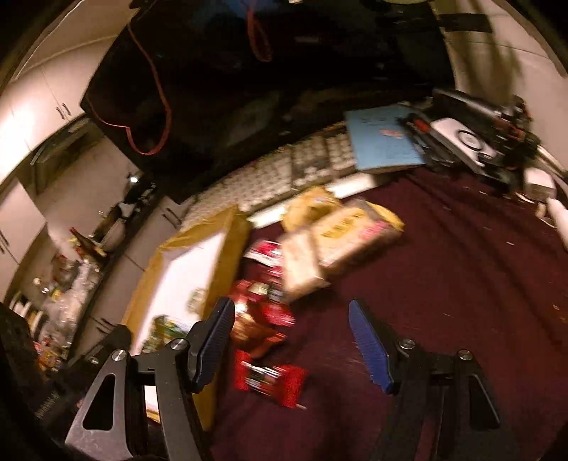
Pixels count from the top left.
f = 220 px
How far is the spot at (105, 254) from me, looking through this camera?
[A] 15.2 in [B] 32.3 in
[B] 32.3 in

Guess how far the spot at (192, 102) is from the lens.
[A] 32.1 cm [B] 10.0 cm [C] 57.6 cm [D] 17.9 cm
[A] 32.1 cm

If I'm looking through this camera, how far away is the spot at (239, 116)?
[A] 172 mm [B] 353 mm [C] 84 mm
[B] 353 mm

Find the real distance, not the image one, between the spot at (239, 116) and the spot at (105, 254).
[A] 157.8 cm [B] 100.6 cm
[B] 100.6 cm

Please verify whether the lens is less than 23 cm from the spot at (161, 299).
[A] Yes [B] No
[B] No

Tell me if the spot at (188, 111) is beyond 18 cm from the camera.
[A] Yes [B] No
[A] Yes

